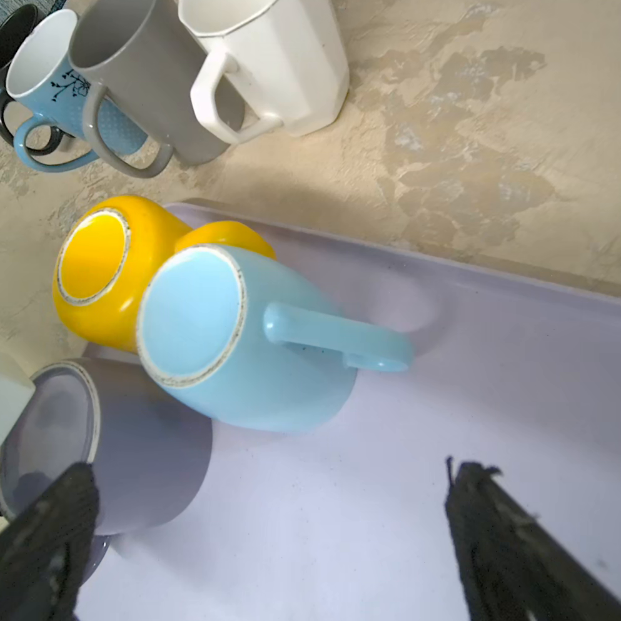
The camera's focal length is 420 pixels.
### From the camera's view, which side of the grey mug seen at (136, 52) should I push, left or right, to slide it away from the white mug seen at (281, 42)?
right

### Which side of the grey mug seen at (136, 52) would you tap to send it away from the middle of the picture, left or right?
right

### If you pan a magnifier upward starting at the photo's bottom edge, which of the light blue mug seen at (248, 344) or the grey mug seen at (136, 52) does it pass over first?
the light blue mug

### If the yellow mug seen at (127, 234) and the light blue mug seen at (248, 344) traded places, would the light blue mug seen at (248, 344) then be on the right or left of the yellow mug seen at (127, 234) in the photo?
left

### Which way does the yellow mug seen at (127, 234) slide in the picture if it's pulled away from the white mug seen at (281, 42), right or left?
left

